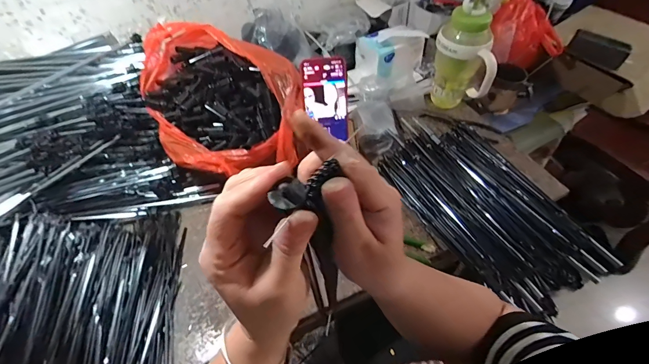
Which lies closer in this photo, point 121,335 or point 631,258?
point 121,335

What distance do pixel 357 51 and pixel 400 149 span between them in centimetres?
31.7

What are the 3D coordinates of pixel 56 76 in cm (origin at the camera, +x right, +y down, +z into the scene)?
(-51.5, -20.3, 65.3)

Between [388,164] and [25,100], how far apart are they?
686 millimetres

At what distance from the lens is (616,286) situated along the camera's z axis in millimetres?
1407

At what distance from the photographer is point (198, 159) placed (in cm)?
56.1

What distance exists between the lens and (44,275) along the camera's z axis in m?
0.460

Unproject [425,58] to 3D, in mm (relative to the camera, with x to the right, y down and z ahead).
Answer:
(269, -330, 906)

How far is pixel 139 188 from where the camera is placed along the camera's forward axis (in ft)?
2.033

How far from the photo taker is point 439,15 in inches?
31.80

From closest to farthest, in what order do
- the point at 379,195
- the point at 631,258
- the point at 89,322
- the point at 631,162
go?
the point at 379,195 → the point at 89,322 → the point at 631,162 → the point at 631,258

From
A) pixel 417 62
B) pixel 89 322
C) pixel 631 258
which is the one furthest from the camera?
pixel 631 258

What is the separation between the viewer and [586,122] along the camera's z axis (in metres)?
1.160

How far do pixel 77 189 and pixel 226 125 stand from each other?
0.283 meters

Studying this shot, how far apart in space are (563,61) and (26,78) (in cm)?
122.4

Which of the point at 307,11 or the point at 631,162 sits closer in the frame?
the point at 307,11

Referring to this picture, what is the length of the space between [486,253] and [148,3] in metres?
0.812

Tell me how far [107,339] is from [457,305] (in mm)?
446

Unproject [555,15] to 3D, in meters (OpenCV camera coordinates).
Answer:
(0.677, -0.490, 0.997)

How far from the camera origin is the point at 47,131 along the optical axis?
1.790 ft

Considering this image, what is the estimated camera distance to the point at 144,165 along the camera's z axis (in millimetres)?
596

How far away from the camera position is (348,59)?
0.862m

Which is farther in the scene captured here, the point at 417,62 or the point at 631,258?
the point at 631,258
